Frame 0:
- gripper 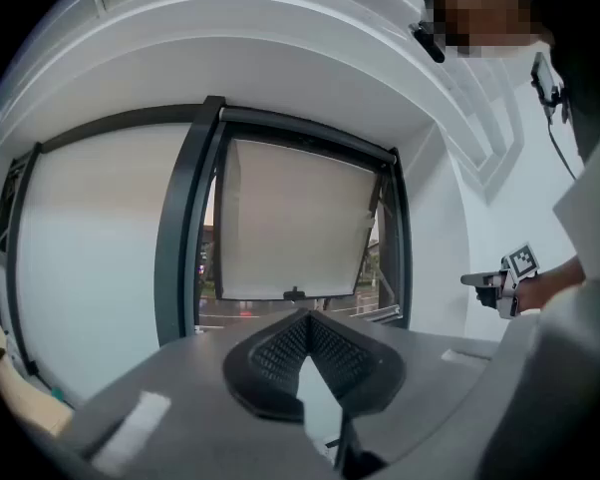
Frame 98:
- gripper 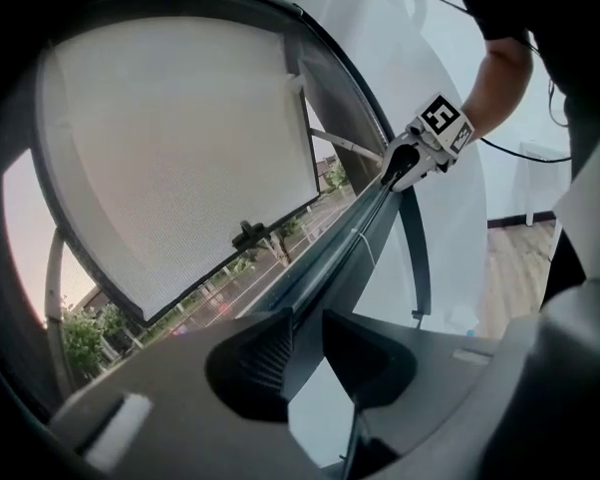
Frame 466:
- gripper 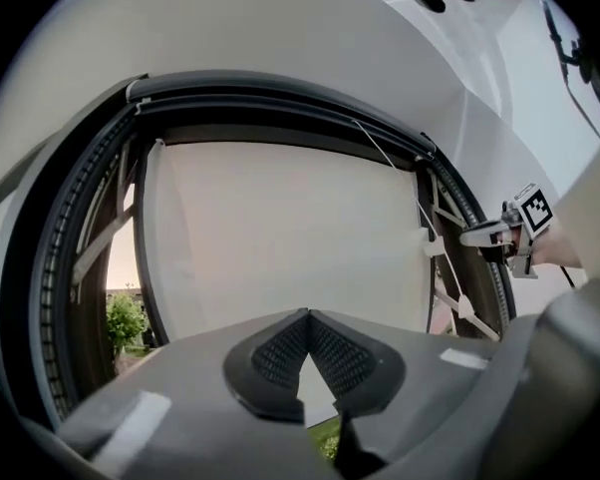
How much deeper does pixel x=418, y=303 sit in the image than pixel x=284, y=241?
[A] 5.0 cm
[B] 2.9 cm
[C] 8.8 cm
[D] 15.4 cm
D
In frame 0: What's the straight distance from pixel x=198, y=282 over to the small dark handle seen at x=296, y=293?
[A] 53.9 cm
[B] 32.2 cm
A
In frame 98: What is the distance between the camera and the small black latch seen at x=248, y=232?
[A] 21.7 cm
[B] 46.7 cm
B
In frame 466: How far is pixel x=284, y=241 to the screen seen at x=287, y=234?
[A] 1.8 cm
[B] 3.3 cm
A
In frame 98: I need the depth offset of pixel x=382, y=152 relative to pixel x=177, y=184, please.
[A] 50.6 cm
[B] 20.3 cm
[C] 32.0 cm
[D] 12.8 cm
D
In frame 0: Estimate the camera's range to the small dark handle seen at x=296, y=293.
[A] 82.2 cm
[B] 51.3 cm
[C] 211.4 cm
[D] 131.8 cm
A
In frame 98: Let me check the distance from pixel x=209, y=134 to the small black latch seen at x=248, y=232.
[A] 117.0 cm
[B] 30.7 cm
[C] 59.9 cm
B
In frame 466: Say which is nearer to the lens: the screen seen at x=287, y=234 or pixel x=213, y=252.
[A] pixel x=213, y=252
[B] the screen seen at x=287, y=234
A
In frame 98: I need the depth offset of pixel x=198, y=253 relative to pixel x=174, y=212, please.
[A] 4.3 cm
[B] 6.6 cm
B
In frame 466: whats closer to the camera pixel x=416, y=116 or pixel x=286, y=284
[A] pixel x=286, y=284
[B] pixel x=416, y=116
A
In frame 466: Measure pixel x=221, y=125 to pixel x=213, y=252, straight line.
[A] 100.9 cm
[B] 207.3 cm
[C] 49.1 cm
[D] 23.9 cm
D
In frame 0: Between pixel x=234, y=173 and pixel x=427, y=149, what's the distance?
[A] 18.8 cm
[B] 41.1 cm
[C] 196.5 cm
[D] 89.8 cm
D
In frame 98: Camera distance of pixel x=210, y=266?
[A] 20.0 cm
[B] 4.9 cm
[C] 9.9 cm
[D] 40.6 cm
D
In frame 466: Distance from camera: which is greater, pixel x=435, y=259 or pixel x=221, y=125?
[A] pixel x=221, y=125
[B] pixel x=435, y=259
B
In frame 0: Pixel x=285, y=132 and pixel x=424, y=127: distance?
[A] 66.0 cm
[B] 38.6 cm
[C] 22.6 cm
A
